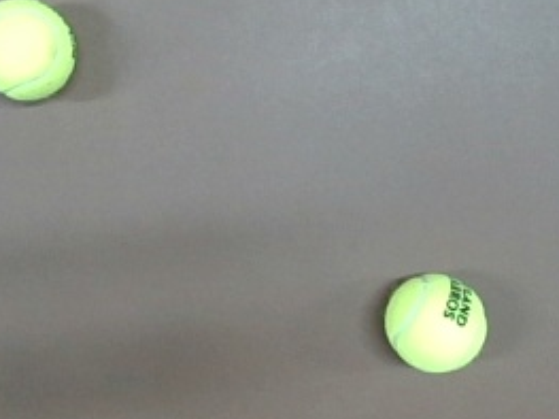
will need to grip the tennis ball located at (436, 313), how wide is it
Give it in millimetres. No need to be exact. Number only. -> 68
In this picture, how far from the camera is the tennis ball located at (436, 313)? Give it in millimetres. No need to be exact. Number only. -> 541
